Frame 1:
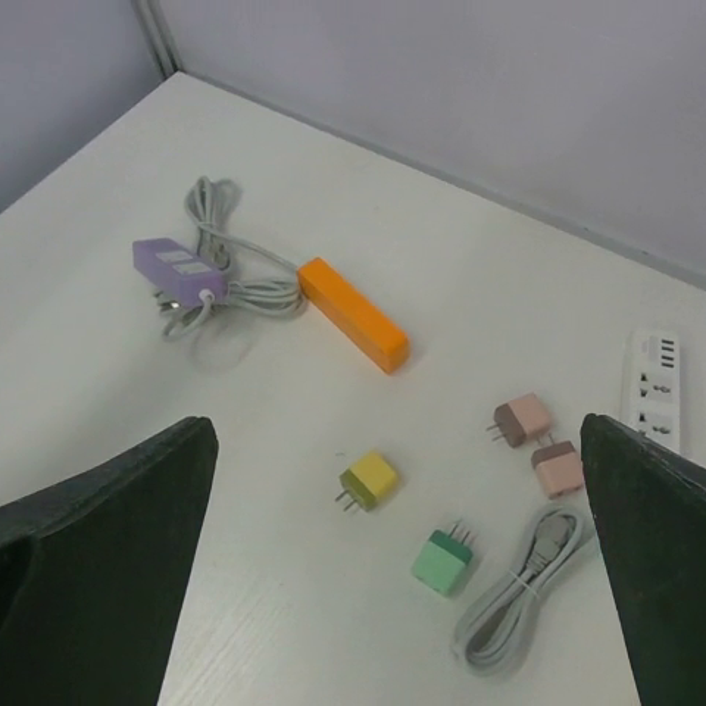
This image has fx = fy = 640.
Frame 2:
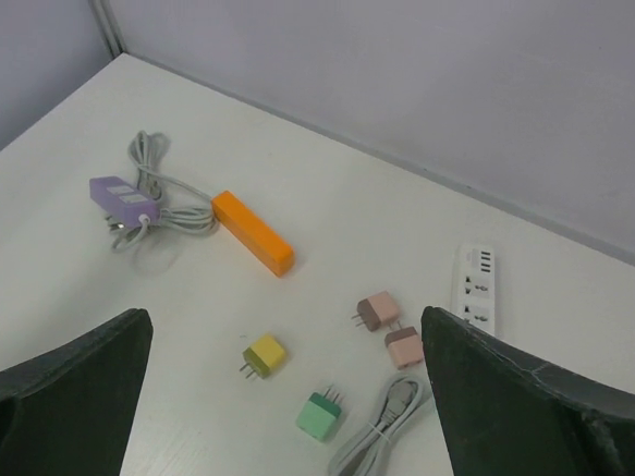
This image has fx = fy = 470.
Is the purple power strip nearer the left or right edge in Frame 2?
left
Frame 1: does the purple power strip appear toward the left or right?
left
